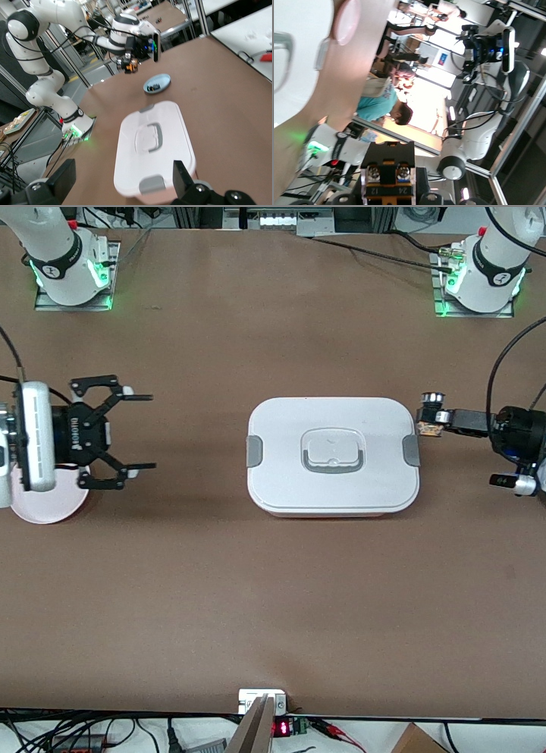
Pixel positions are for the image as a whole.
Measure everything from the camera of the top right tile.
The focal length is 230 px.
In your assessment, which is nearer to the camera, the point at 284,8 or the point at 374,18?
the point at 284,8

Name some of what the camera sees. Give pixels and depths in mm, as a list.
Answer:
- pale pink round plate [346,19]: 792 mm

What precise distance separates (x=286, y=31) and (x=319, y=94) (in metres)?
0.61

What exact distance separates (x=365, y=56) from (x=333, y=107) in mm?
363

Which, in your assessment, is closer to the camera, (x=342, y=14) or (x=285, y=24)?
(x=285, y=24)

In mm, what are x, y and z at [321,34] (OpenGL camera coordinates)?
(-153, 117, -379)

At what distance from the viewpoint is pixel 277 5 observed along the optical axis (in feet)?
0.83

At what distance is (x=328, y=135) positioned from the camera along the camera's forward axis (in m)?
0.96

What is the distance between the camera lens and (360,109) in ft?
6.47

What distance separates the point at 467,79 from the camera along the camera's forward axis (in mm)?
577

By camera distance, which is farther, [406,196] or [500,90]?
[500,90]

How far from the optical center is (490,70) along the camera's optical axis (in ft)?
1.88

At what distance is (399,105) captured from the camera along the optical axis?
2119 mm

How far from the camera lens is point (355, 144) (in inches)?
38.31

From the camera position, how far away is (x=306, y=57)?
363 millimetres

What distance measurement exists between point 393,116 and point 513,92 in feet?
5.26

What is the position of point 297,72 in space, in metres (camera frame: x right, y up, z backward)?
(-0.181, 0.048, -0.355)

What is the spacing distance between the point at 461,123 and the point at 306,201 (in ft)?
2.27
